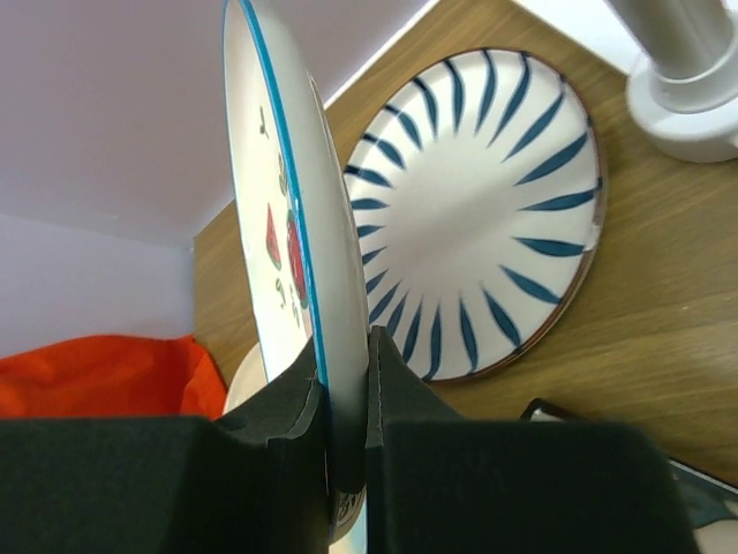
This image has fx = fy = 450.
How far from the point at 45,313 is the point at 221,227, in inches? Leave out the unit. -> 8.6
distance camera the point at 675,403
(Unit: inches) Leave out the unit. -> 7.3
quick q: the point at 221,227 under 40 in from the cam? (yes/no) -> Yes.
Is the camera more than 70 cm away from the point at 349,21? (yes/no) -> No.
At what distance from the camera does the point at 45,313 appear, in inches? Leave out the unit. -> 20.1
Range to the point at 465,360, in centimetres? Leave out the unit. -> 24.8
